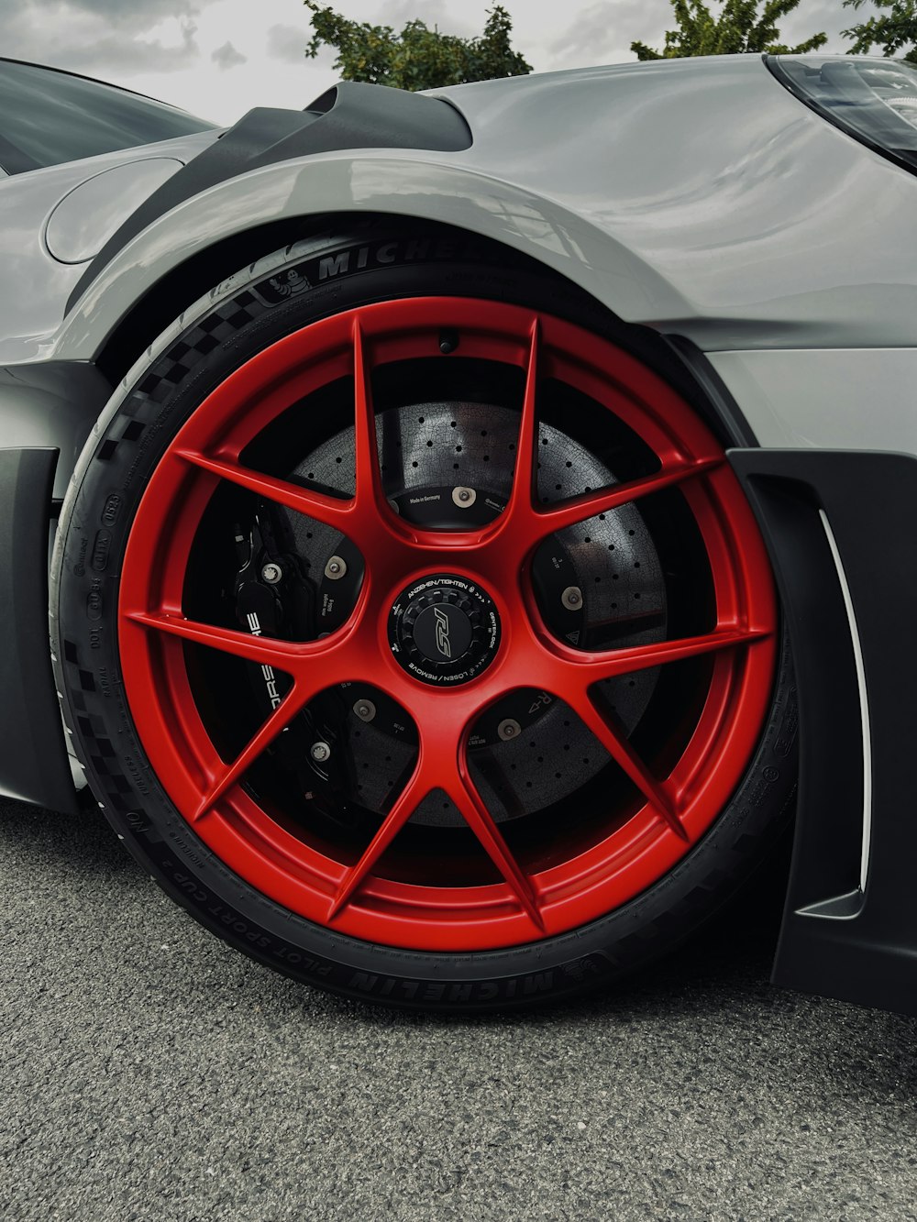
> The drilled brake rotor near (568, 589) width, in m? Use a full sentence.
The width across the drilled brake rotor near (568, 589) works out to 0.364 m.
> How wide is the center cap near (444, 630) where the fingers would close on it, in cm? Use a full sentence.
Width-wise, the center cap near (444, 630) comes in at 9.2 cm.
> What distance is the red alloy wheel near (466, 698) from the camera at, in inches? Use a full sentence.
Along the camera's viewing axis, the red alloy wheel near (466, 698) is 42.5 in out.
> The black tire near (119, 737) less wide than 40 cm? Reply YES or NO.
NO
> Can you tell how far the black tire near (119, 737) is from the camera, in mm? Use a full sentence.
The black tire near (119, 737) lies at roughly 1104 mm from the camera.
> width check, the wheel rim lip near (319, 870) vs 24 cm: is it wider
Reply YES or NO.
YES
